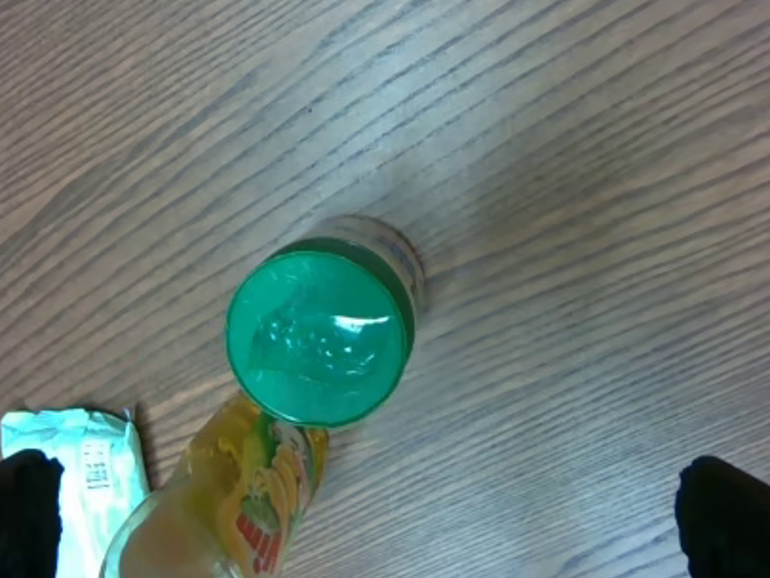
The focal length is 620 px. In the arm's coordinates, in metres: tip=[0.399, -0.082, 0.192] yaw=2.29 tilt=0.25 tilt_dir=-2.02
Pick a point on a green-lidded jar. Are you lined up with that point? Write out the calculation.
Green-lidded jar: pixel (324, 308)
Going straight down, the gripper lands at: (429, 250)
Error right in the image ~ -0.032 m
Error up in the image ~ -0.005 m
Image right, in the arm's axes = (cos(yaw), sin(yaw)) = (cos(2.29), sin(2.29)) = (-0.659, 0.752)
Image up, in the arm's axes = (-sin(yaw), cos(yaw)) = (-0.752, -0.659)
Move = error right * image right + error up * image up = -0.032 * (-0.659, 0.752) + (-0.005) * (-0.752, -0.659) = (0.025, -0.021) m
New position = tip + move = (0.399, -0.082) + (0.025, -0.021) = (0.424, -0.103) m
Length of the move = sqrt(0.025**2 + (-0.021)**2) = 0.033 m
Lined up (within 0.02 m)? 0.033 >= 0.02, so no
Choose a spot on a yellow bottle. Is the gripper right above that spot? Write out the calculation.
Yellow bottle: pixel (196, 550)
Going straight down, the gripper lands at: (429, 250)
Error right in the image ~ -0.074 m
Error up in the image ~ -0.086 m
Image right, in the arm's axes = (cos(yaw), sin(yaw)) = (cos(2.29), sin(2.29)) = (-0.659, 0.752)
Image up, in the arm's axes = (-sin(yaw), cos(yaw)) = (-0.752, -0.659)
Move = error right * image right + error up * image up = -0.074 * (-0.659, 0.752) + (-0.086) * (-0.752, -0.659) = (0.113, 0.001) m
New position = tip + move = (0.399, -0.082) + (0.113, 0.001) = (0.512, -0.081) m
Length of the move = sqrt(0.113**2 + 0.001**2) = 0.113 m
Lined up (within 0.02 m)? 0.113 >= 0.02, so no
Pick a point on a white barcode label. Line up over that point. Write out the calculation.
White barcode label: pixel (96, 449)
Going straight down, the gripper lands at: (429, 250)
Error right in the image ~ -0.164 m
Error up in the image ~ -0.101 m
Image right, in the arm's axes = (cos(yaw), sin(yaw)) = (cos(2.29), sin(2.29)) = (-0.659, 0.752)
Image up, in the arm's axes = (-sin(yaw), cos(yaw)) = (-0.752, -0.659)
Move = error right * image right + error up * image up = -0.164 * (-0.659, 0.752) + (-0.101) * (-0.752, -0.659) = (0.184, -0.057) m
New position = tip + move = (0.399, -0.082) + (0.184, -0.057) = (0.583, -0.139) m
Length of the move = sqrt(0.184**2 + (-0.057)**2) = 0.193 m
Already lined up (within 0.02 m)? 0.193 >= 0.02, so no
